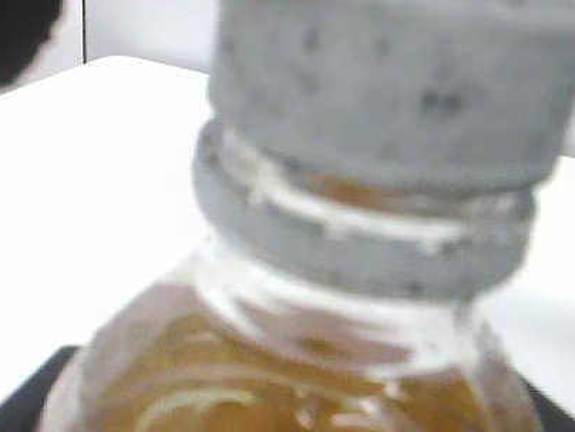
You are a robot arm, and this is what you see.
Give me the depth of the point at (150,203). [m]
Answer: 0.390 m
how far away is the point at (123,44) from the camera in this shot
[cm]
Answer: 64.2 cm
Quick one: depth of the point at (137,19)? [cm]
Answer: 62.5 cm
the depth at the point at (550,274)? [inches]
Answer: 14.7 in
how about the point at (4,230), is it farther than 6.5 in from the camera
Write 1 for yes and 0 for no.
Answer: 1
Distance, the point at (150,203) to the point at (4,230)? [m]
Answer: 0.078 m
